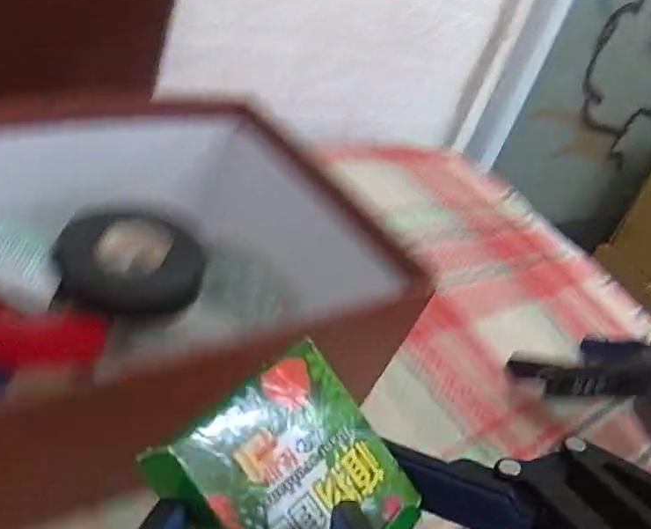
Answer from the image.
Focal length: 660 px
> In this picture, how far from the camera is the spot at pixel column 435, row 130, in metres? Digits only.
0.871
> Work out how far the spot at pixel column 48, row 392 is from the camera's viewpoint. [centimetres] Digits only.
18.4
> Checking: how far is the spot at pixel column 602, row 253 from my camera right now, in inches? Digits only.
56.8
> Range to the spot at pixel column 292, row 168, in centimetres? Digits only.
38.1
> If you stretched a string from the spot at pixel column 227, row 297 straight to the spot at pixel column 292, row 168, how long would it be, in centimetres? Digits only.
8.4
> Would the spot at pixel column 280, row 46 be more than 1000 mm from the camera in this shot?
No.
